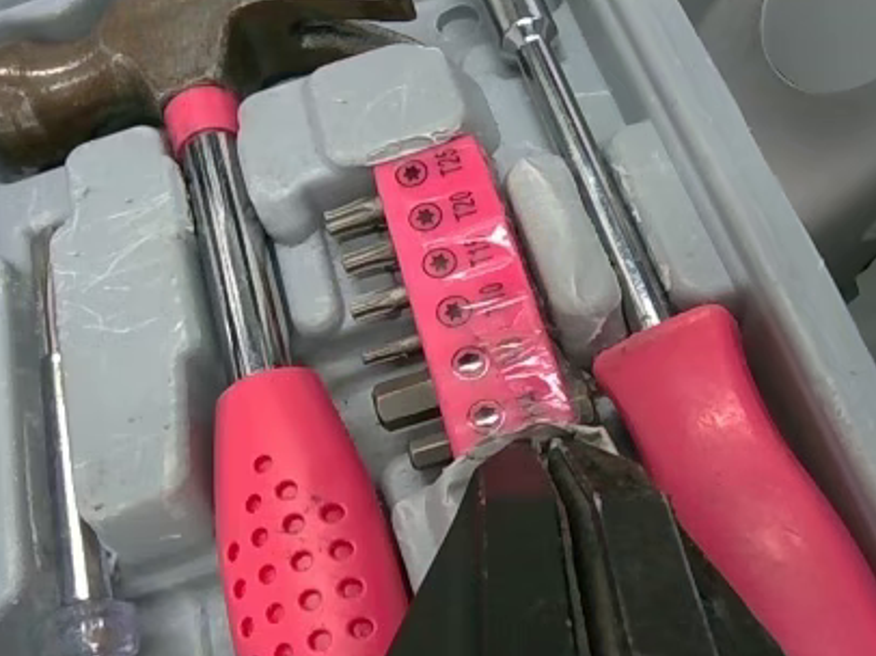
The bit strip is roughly 0.6 inches across.
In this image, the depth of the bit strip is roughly 4.5 inches.
